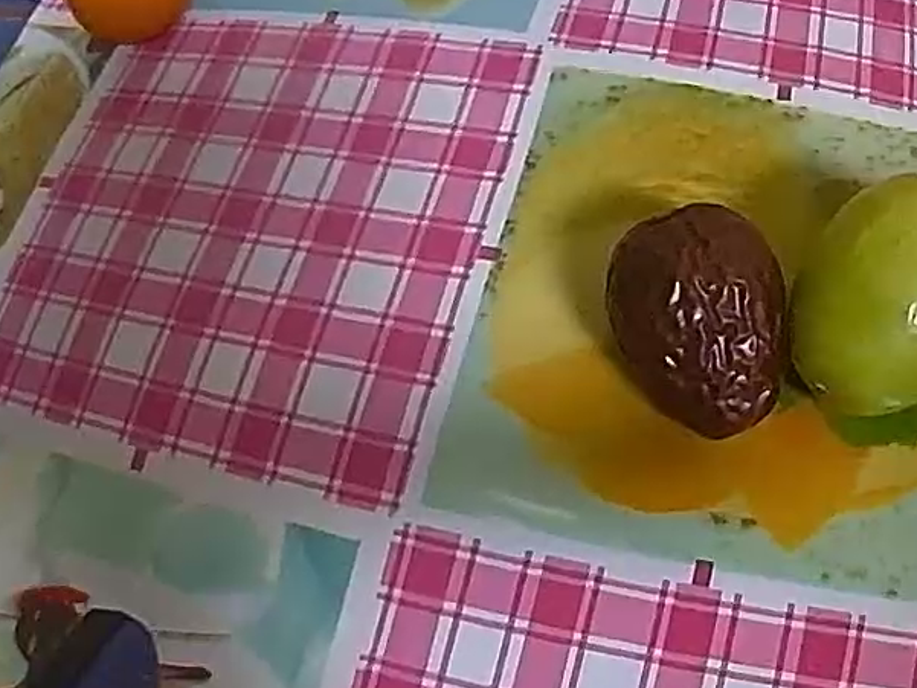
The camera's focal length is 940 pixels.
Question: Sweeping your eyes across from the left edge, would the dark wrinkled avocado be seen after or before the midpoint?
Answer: after

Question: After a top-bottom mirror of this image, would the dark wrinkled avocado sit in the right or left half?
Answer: right

